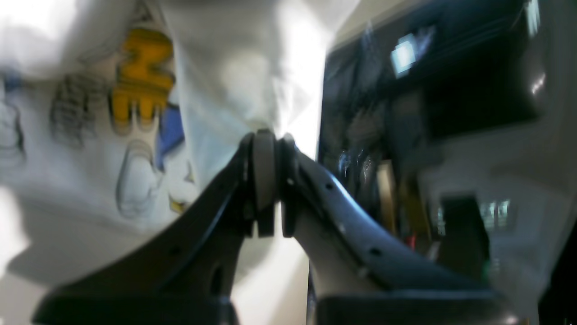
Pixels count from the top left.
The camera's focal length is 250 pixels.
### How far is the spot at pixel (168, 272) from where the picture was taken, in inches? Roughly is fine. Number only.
2

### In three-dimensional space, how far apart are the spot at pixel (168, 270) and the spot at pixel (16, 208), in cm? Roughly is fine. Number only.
21

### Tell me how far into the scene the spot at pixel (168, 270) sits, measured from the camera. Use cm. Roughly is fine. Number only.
5

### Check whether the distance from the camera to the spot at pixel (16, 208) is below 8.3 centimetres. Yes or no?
No

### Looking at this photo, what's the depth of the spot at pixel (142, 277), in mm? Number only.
50

